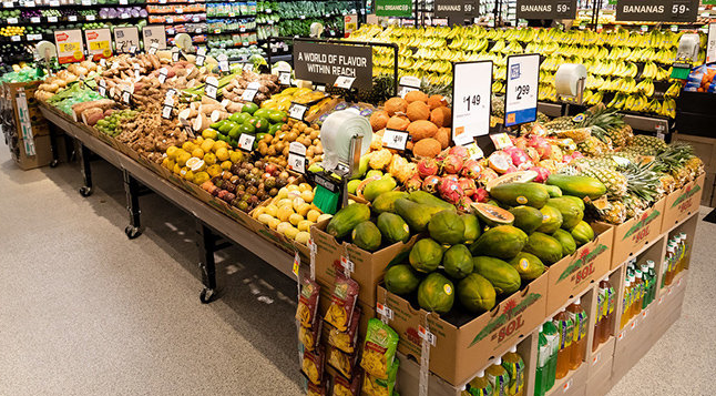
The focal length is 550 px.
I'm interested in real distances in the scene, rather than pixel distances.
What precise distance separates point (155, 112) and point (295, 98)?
5.15 ft

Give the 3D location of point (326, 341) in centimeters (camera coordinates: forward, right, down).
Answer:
(236, -14, 61)

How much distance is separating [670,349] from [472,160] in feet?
5.45

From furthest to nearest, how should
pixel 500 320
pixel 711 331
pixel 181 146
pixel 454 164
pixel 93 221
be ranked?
pixel 93 221, pixel 181 146, pixel 711 331, pixel 454 164, pixel 500 320

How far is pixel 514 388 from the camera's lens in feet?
7.05

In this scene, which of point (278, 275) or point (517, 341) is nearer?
point (517, 341)

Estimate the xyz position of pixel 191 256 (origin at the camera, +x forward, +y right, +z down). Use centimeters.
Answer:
(432, -132, 46)

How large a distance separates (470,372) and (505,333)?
8.6 inches

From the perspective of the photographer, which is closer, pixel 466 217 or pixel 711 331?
pixel 466 217

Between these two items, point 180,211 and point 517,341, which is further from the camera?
point 180,211

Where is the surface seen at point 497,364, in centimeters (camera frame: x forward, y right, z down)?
(211, 52, 63)

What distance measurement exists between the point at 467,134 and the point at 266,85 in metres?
2.23

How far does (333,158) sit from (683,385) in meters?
2.13

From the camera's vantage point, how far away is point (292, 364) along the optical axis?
302cm

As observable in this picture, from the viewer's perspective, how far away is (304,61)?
12.8 ft

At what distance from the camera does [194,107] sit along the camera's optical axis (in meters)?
4.33

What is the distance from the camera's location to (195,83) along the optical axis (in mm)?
5468

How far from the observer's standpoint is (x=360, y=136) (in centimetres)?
239

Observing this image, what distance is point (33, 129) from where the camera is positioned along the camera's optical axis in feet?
21.3

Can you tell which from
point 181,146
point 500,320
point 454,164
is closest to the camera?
point 500,320

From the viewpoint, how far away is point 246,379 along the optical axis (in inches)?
115

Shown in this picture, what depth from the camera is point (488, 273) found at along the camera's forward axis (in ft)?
6.45

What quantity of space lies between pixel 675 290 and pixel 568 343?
49.8 inches
